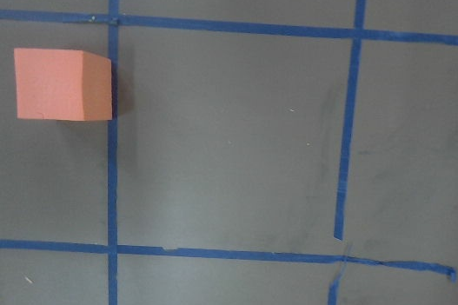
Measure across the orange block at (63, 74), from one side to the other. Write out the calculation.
Actual size ~ 5.9 cm
Edge pixels: (63, 49), (63, 119)
Size in the image = 119 - 49 = 70 px
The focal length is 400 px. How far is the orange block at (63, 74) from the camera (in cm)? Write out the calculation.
Depth = focal length * actual size / size in the image = 400 * 5.9 / 70 = 33.7 cm
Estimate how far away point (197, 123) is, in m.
0.417
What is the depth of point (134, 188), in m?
0.427
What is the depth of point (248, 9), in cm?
39.7
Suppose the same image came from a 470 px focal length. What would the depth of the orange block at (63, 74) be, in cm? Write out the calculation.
Depth = focal length * actual size / size in the image = 470 * 5.9 / 70 = 39.6 cm
